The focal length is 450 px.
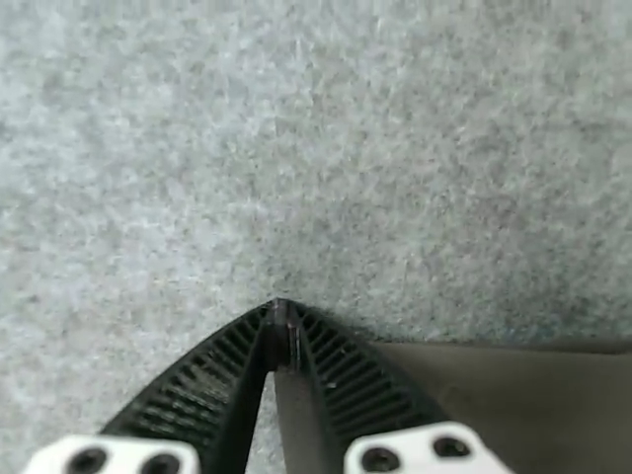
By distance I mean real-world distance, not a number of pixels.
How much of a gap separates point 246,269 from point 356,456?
0.182 feet

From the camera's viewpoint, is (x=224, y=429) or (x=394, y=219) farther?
(x=394, y=219)

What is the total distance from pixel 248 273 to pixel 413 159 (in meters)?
0.049

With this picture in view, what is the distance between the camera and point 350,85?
10.4cm

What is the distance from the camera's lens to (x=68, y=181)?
10.8cm

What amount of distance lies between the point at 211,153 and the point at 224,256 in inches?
1.00

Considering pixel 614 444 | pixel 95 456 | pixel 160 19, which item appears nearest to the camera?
pixel 95 456

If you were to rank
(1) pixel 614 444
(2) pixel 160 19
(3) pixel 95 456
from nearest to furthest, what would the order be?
(3) pixel 95 456 < (2) pixel 160 19 < (1) pixel 614 444

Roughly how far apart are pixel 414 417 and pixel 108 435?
0.174 ft

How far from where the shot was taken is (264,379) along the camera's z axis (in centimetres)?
11.1

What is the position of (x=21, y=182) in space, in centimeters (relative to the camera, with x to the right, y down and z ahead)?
(-6.8, -1.2, 10.8)

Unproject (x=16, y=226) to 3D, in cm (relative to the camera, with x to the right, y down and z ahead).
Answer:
(-7.1, -0.2, 11.1)

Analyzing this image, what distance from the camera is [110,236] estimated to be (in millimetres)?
112

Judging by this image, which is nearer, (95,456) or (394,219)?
(95,456)

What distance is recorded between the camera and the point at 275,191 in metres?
0.109

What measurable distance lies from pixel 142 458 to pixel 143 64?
0.266 feet

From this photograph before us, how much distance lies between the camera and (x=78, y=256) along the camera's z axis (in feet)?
0.370

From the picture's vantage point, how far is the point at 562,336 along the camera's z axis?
117 mm

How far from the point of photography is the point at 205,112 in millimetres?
105

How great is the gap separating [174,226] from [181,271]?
12 millimetres

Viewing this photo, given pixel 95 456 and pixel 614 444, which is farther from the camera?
pixel 614 444

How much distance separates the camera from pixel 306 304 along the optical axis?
4.56 inches

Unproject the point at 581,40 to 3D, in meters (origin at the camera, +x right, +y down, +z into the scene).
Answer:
(0.062, -0.043, 0.101)
